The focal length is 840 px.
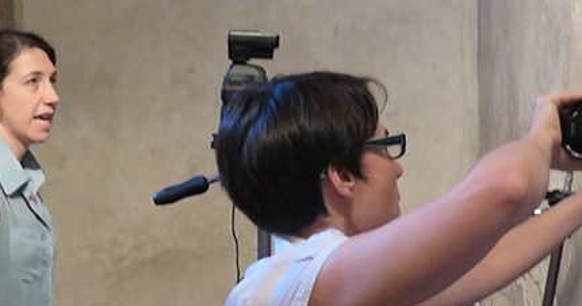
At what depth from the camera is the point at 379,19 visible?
11.3 ft

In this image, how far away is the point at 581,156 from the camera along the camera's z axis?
1.05 metres

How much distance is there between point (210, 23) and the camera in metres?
3.50

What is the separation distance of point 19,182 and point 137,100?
1920 millimetres

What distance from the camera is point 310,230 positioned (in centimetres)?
100

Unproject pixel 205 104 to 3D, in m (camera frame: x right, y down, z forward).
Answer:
(-0.36, -0.20, 3.50)

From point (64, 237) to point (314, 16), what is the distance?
1.40 m

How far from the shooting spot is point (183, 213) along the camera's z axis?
3.53m

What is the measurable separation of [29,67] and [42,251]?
40 cm

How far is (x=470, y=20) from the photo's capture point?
3.43m

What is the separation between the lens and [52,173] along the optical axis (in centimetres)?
352

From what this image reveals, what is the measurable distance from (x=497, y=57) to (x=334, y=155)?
2124 mm

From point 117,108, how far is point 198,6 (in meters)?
0.55

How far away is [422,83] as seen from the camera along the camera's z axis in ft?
11.3

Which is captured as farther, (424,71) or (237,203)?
(424,71)

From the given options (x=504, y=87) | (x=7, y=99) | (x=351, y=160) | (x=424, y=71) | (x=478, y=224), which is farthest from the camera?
(x=424, y=71)

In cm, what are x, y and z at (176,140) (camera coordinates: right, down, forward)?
(-48, -5, 352)

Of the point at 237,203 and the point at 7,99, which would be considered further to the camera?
the point at 7,99

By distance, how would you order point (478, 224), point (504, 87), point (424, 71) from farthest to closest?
point (424, 71), point (504, 87), point (478, 224)

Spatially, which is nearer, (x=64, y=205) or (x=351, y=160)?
(x=351, y=160)

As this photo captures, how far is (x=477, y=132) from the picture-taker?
3.43 metres

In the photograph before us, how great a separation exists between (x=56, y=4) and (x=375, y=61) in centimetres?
136

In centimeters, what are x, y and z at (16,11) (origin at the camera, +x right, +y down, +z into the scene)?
(-115, -59, 352)
